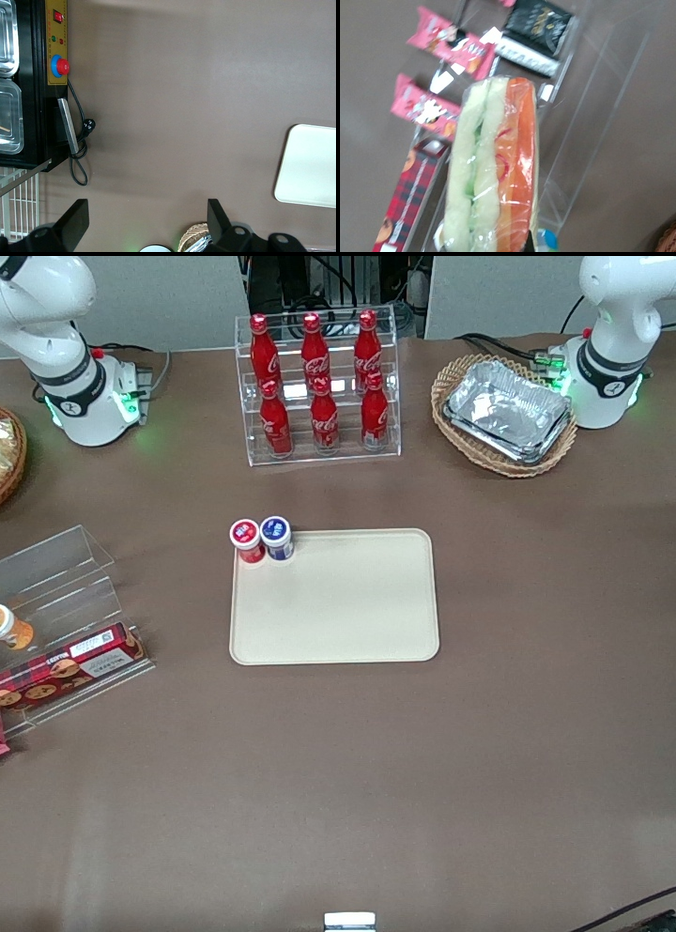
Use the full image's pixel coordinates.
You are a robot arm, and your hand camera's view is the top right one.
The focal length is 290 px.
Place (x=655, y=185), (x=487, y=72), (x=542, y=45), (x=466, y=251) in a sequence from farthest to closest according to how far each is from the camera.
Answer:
(x=655, y=185), (x=487, y=72), (x=542, y=45), (x=466, y=251)

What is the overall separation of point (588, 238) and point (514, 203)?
0.442 metres

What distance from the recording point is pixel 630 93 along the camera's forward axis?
0.480 metres

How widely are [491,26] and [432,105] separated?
16.2cm

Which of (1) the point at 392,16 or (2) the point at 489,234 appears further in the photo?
(1) the point at 392,16

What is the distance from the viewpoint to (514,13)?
1.144 feet

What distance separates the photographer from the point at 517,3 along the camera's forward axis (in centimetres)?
34.8

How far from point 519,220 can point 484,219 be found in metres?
0.015

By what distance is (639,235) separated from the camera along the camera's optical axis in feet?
1.670

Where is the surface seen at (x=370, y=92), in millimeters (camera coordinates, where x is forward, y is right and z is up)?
(485, -230, 56)

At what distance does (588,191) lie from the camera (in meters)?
0.501

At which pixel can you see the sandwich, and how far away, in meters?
(492, 196), 0.130 meters

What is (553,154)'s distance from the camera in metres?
0.493

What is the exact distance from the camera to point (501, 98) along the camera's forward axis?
16.5 cm

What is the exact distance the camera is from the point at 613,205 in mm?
503

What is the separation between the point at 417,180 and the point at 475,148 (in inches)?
10.53

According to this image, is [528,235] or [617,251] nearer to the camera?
[528,235]

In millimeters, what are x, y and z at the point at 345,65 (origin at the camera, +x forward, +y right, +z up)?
(481, -268, 100)
